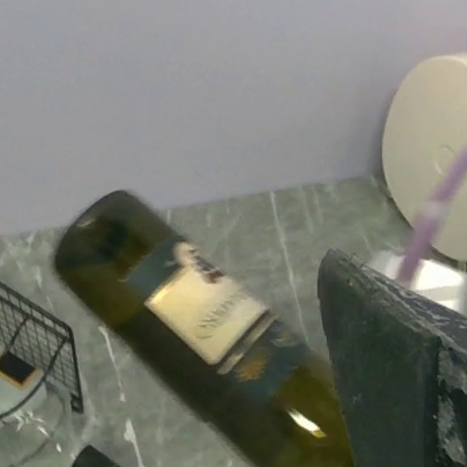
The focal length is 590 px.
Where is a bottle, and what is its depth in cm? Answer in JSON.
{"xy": [217, 347], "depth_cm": 31.0}
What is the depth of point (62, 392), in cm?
57.8
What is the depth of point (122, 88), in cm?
65.1
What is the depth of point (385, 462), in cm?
10.6
